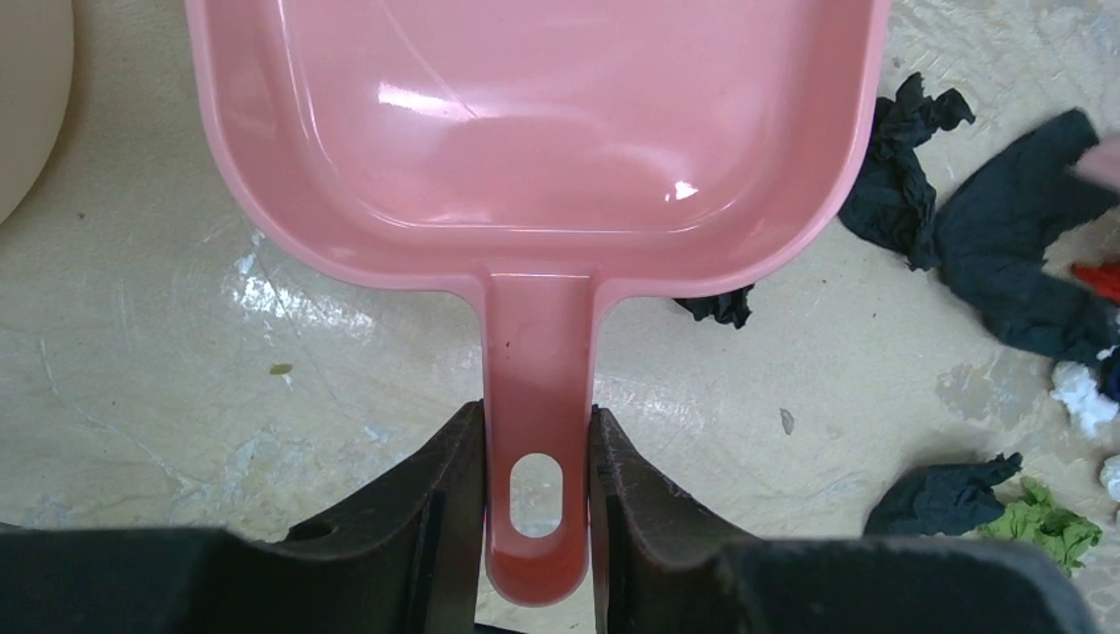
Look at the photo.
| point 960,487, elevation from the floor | 0.7 in. |
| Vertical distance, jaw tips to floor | 3.4 in. |
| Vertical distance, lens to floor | 8.7 in. |
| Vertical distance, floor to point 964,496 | 0.7 in. |
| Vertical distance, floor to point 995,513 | 0.8 in. |
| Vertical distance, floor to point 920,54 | 0.0 in. |
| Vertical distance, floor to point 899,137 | 0.9 in. |
